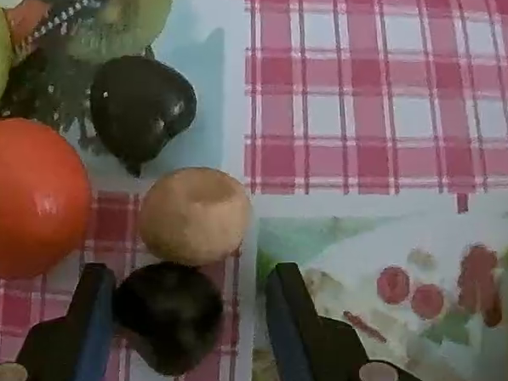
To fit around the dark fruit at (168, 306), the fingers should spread 1.0 inches.
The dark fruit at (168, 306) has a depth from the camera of 4.3 inches.
